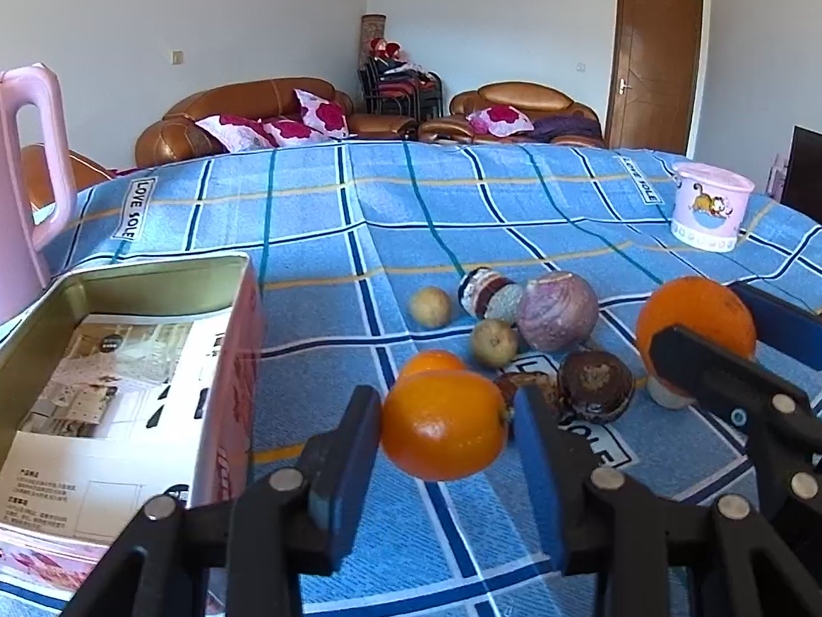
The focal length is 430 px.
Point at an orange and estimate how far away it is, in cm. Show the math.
Pixel: (443, 425)
Opposite edges: (444, 370), (444, 480)
Span in the image = 480 - 370 = 110 px
Physical span ≈ 3.2 cm
Distance = focal length × physical span / span in the image = 430 × 3.2 / 110 = 12.5 cm
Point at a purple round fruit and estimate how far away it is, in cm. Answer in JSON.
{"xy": [556, 312], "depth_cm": 22.9}
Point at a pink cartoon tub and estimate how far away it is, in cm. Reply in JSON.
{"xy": [710, 206], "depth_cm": 40.4}
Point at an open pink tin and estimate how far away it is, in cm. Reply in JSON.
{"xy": [106, 370], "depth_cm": 20.1}
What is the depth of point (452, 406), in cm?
11.7
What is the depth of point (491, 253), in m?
0.37
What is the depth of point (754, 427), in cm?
8.9
